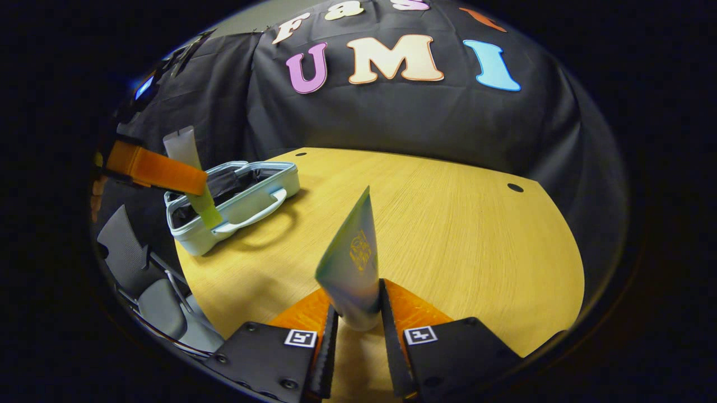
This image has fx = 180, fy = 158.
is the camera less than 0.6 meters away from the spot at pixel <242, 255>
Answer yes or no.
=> yes
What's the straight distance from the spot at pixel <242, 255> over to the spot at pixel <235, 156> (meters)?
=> 1.066 meters
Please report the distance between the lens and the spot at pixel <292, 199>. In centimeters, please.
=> 41.9 centimeters
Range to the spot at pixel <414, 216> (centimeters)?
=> 32.7 centimeters
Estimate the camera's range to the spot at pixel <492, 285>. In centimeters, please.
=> 17.2 centimeters
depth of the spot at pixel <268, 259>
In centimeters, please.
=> 24.7 centimeters
